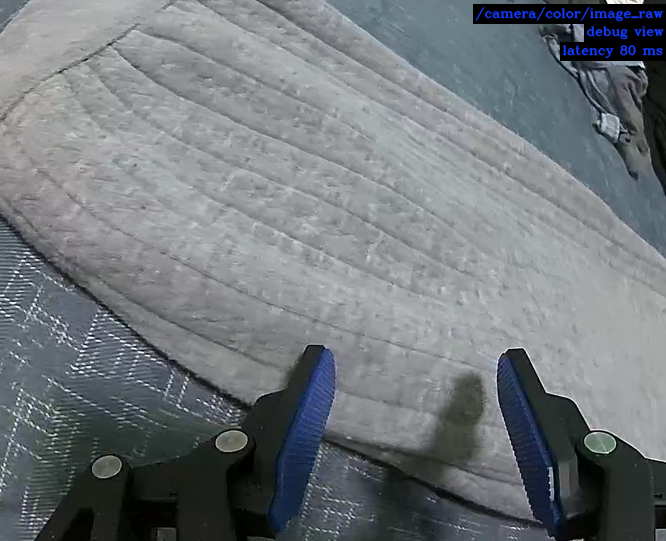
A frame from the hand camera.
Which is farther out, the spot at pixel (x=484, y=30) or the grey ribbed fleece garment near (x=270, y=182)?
spot at pixel (x=484, y=30)
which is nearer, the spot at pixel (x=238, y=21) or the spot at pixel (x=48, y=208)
spot at pixel (x=48, y=208)
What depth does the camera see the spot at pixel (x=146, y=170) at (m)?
0.135
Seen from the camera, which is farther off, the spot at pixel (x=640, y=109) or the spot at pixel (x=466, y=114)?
spot at pixel (x=640, y=109)
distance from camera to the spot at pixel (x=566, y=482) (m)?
0.064
